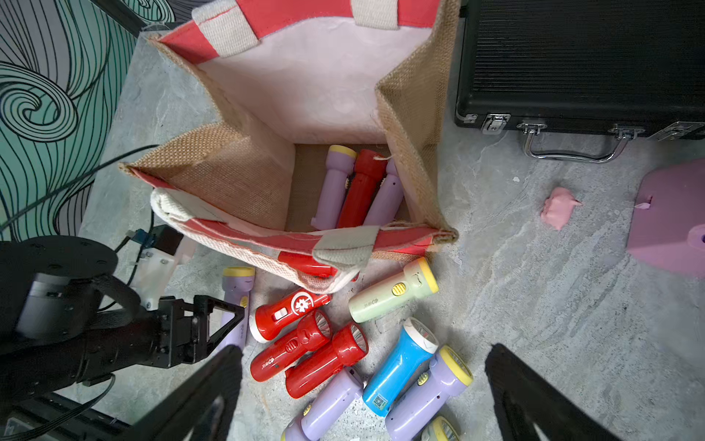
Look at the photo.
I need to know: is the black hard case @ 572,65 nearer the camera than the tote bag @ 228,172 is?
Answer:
No.
